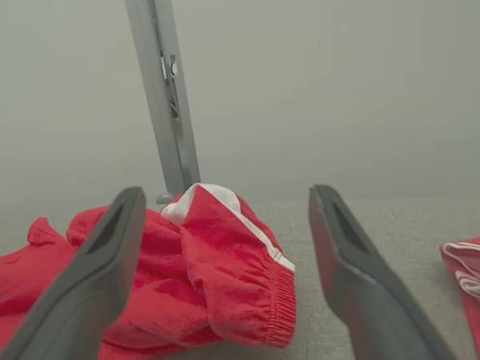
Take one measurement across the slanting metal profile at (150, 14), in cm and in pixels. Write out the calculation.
True size: about 7.3 cm
Edge pixels: (130, 18), (172, 11)
Size in the image = sqrt((172 - 130)^2 + (18 - 11)^2) = 43 px
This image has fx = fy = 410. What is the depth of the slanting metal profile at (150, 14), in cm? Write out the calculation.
Distance from the camera = focal length * true size / size in the image = 410 * 7.3 / 43 = 69.6 cm
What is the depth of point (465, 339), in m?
0.239
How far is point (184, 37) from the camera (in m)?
0.685
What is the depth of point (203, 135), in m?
0.738
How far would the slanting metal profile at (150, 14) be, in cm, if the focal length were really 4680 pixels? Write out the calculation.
Distance from the camera = focal length * true size / size in the image = 4680 * 7.3 / 43 = 794.5 cm
